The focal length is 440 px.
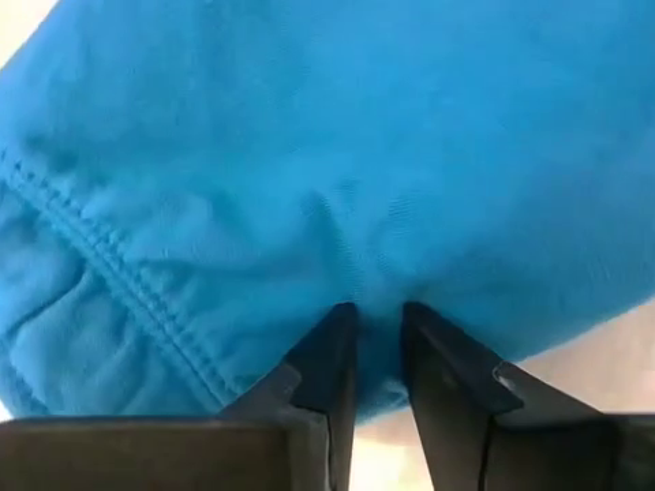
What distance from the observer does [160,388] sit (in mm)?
116

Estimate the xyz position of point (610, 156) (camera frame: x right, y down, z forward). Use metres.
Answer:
(0.068, -0.021, 0.104)

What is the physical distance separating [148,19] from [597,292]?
0.440 feet

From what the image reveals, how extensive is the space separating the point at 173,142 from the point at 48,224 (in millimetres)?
41

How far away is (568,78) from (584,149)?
18 millimetres

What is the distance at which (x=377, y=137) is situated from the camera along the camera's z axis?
0.114 meters

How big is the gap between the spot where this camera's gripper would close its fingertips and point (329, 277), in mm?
17

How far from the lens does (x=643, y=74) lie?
10.3cm

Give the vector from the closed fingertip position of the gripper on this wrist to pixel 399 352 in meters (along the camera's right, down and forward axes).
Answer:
(0.005, 0.006, 0.000)

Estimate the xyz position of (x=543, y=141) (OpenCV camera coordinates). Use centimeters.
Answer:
(5.3, -2.5, 10.7)

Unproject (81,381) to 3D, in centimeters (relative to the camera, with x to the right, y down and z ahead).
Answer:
(-6.4, 3.6, 11.5)

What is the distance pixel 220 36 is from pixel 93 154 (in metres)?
0.047

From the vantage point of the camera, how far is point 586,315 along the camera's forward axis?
0.345 ft

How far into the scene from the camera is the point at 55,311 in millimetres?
117

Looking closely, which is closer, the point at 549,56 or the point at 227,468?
the point at 227,468

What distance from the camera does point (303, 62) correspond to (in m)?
0.116

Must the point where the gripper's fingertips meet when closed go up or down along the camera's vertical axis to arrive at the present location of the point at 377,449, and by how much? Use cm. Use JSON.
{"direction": "down", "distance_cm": 3.6}

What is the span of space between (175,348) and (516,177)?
96 mm

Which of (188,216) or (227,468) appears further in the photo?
(188,216)

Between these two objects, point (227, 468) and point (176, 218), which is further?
point (176, 218)

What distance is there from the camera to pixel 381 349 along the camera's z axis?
11.0 centimetres

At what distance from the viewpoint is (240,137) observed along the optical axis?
11.9 centimetres

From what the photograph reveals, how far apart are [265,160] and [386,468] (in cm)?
9.0

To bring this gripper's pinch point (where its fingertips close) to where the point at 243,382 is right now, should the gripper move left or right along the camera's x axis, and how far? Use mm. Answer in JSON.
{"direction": "left", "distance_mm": 34}

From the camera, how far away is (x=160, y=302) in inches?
4.55
